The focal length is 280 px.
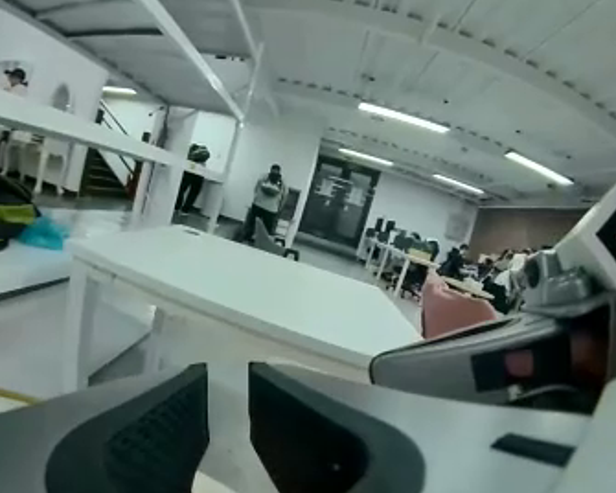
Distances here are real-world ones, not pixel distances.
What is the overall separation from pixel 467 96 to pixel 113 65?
12.775ft

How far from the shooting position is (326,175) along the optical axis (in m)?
5.171

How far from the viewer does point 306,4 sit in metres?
2.124

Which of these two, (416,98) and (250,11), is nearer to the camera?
(250,11)

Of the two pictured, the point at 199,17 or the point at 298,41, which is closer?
the point at 199,17

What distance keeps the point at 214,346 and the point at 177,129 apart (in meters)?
1.558

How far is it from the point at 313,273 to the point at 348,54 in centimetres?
321.6

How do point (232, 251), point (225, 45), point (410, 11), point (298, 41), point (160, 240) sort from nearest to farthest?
1. point (160, 240)
2. point (232, 251)
3. point (225, 45)
4. point (410, 11)
5. point (298, 41)

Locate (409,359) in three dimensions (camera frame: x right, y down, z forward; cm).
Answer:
(5.6, 6.0, 14.8)

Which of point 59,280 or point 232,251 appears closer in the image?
point 232,251

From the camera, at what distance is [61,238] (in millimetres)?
605

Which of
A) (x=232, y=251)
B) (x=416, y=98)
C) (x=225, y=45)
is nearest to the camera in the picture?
(x=232, y=251)

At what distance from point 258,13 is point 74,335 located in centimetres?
340.9

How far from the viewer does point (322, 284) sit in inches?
33.46

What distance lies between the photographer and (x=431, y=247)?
484.5 centimetres

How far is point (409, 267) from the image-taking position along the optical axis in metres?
4.997

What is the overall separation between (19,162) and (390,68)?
5392 millimetres

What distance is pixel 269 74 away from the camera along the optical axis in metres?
3.952

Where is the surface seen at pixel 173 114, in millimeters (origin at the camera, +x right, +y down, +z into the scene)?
(-944, -980, 1735)

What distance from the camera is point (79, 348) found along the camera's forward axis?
0.496 m

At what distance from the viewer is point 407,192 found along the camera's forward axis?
543.5 centimetres

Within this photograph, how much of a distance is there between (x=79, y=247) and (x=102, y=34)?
0.957 m

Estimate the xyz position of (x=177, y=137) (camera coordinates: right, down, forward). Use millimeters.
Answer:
(-922, -811, 1773)
